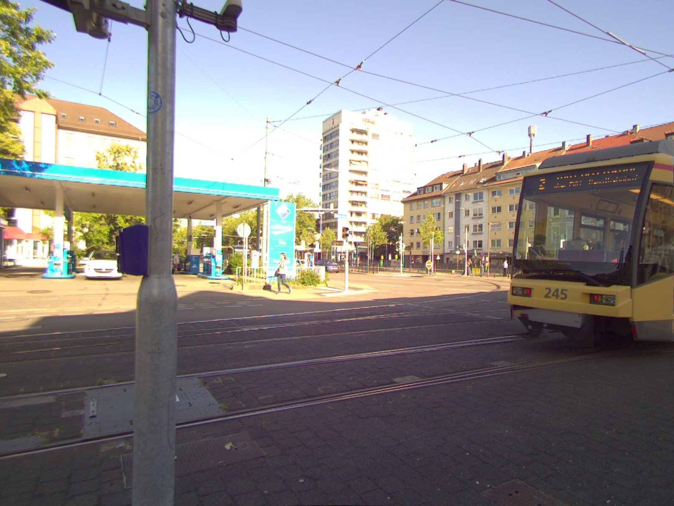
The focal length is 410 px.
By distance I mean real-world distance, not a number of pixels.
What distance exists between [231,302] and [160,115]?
1146cm

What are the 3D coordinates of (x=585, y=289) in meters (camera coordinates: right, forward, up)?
(3.45, 5.75, -0.48)

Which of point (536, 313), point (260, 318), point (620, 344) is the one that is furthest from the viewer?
point (260, 318)

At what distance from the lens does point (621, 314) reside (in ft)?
18.7

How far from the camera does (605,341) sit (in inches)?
276

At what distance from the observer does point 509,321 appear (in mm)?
6325

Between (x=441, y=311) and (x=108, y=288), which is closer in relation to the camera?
(x=441, y=311)

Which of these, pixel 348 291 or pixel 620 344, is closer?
pixel 620 344

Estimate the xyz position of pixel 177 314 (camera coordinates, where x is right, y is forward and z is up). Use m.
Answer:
(-3.68, 9.59, -1.37)

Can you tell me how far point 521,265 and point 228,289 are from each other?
40.7 ft

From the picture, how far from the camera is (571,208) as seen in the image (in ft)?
31.5

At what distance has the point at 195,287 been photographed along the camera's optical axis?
1654cm

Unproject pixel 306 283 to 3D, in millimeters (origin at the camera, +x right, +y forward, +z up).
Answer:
(-1417, 19499, -1398)

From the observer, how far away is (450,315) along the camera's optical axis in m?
9.88

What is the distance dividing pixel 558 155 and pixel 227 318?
23.3ft

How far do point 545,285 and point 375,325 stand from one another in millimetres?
3268

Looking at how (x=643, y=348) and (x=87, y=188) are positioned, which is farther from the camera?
(x=87, y=188)

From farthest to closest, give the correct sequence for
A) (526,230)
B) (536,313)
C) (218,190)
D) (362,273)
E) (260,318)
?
(362,273)
(218,190)
(260,318)
(526,230)
(536,313)

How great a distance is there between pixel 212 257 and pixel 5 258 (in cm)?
2502

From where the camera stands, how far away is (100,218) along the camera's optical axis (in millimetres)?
49052

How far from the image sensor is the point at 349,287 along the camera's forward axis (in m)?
19.2

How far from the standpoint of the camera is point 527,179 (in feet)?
23.5

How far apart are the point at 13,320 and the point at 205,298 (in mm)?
6053
